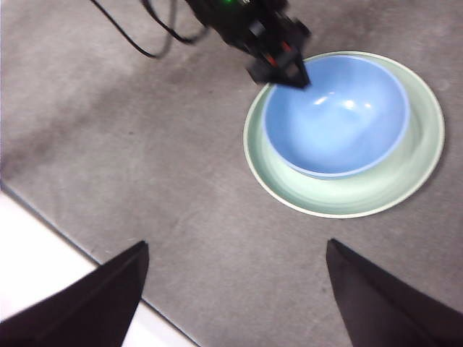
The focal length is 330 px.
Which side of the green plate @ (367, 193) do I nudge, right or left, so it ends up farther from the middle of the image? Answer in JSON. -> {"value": "left"}
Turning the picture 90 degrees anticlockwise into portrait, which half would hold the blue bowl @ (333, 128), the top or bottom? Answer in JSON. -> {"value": "top"}
